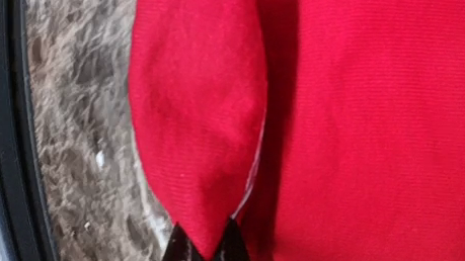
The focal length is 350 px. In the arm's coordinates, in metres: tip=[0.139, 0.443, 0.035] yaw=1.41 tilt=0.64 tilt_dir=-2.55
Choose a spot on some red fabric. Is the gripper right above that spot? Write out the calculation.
Red fabric: pixel (396, 179)
Where the gripper would land: (242, 212)
Offset right in the image ≈ 0.040 m
Offset up in the image ≈ 0.021 m
Image right, in the arm's axes = (cos(yaw), sin(yaw)) = (cos(1.41), sin(1.41)) = (0.160, 0.987)
Image up, in the arm's axes = (-sin(yaw), cos(yaw)) = (-0.987, 0.160)
Move = offset right × image right + offset up × image up = 0.040 × (0.160, 0.987) + 0.021 × (-0.987, 0.160) = (-0.014, 0.043) m
Goal = tip + move = (0.139, 0.443) + (-0.014, 0.043) = (0.125, 0.486) m
Length of the move = √((-0.014)² + 0.043²) = 0.045 m
Lined up (within 0.02 m)? 0.045 ≥ 0.02, so no
